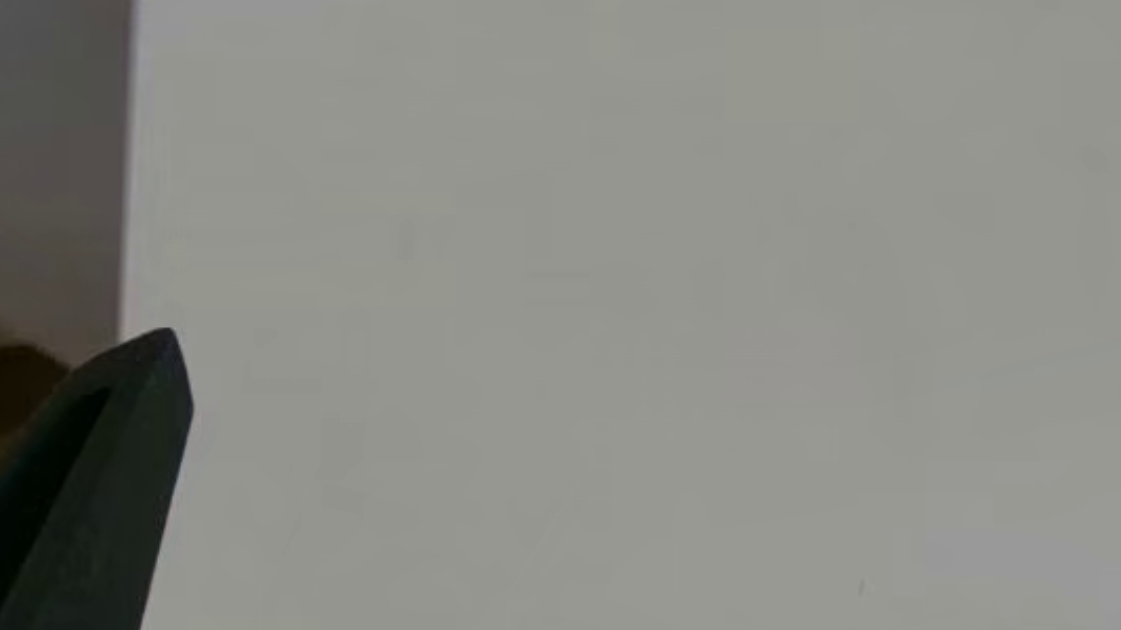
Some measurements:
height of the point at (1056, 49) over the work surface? 0mm
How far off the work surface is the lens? 534mm
